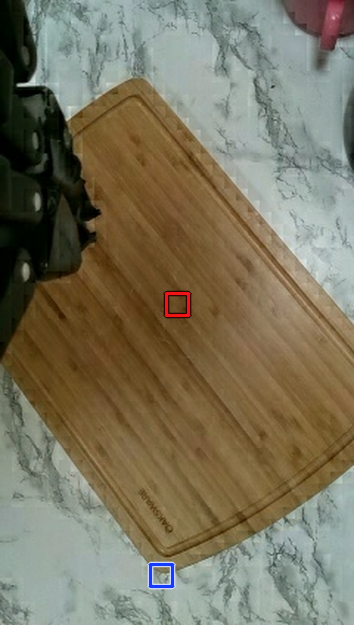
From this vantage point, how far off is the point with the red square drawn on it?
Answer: approx. 43.4 cm
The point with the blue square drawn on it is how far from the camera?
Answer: approx. 44.6 cm
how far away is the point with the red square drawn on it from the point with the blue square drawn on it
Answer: approx. 26.6 cm
